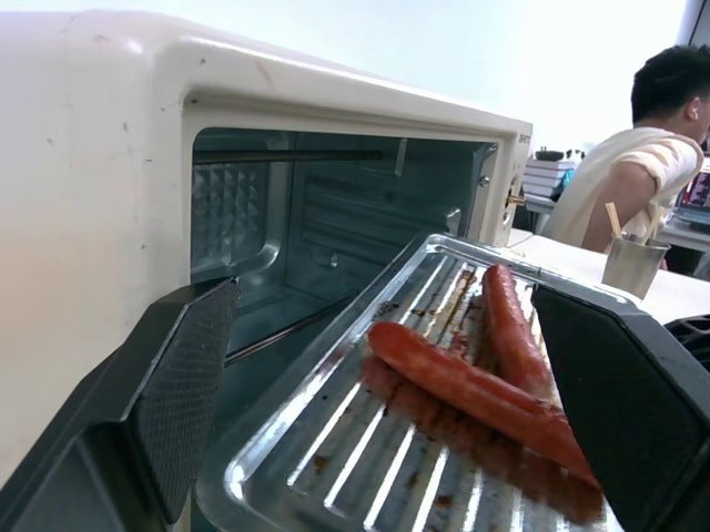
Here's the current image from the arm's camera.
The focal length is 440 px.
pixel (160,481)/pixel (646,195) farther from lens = Pixel (646,195).
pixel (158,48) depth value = 4 in.
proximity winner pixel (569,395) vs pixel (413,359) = Pixel (569,395).
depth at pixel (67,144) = 4 in.
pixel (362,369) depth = 8 in.
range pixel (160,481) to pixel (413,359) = 6 in.
